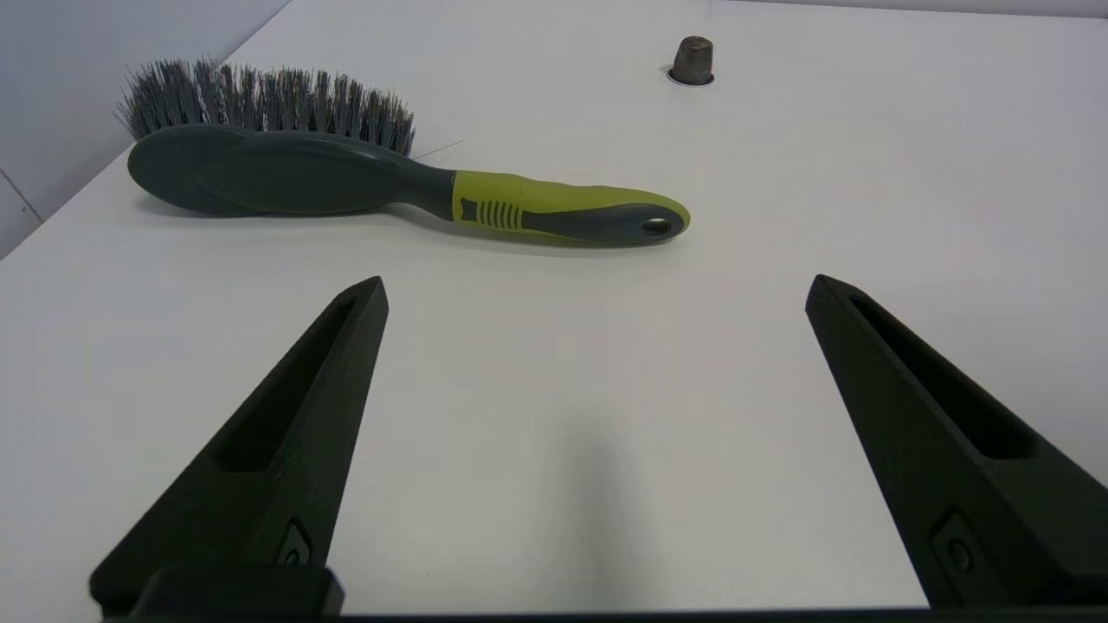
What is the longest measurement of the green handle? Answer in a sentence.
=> It measures roughly 0.114 meters.
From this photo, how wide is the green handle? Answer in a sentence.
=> I'd say 0.026 meters.
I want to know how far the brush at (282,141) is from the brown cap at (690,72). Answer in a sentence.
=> The distance is about 0.295 meters.
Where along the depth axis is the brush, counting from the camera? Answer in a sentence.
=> The camera is 0.263 meters from the brush.
